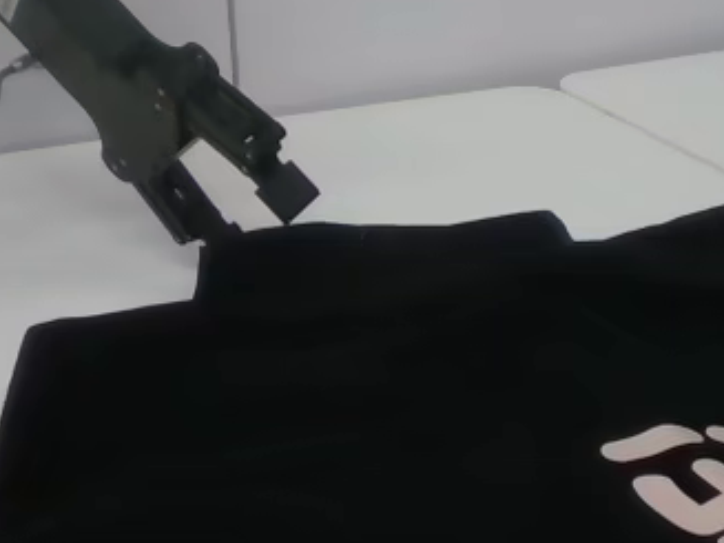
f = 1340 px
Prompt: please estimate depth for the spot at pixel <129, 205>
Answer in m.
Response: 0.690

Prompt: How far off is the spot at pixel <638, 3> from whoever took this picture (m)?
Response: 0.909

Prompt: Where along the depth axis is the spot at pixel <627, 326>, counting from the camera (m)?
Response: 0.532

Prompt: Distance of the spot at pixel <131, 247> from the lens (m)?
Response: 0.640

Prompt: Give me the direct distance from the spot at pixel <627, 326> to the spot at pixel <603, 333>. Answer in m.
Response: 0.012

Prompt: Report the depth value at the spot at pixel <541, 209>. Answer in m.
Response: 0.649

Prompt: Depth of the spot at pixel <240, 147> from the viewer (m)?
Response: 0.550

